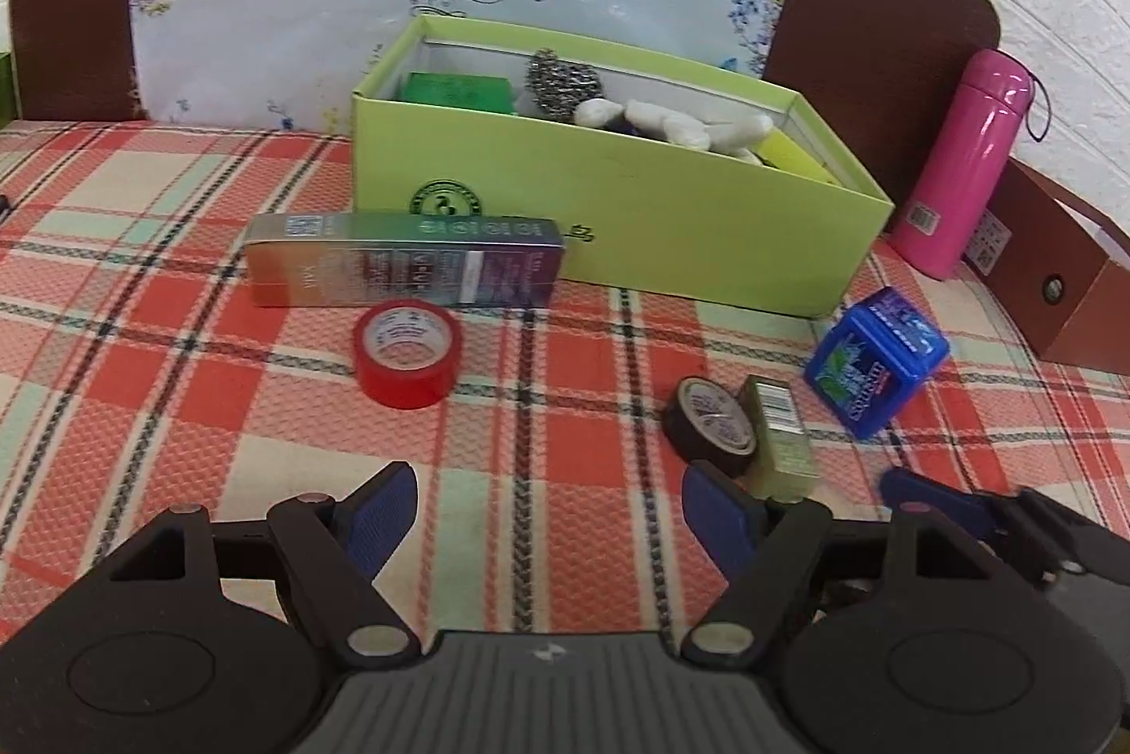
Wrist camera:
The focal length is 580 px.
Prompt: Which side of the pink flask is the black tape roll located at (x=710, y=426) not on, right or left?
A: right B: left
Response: A

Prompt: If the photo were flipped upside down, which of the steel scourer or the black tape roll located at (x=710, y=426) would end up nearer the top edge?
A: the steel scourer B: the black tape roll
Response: B

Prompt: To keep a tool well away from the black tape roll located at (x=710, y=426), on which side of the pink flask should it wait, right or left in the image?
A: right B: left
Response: A

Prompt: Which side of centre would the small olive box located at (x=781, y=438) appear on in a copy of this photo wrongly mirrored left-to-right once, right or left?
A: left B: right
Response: A

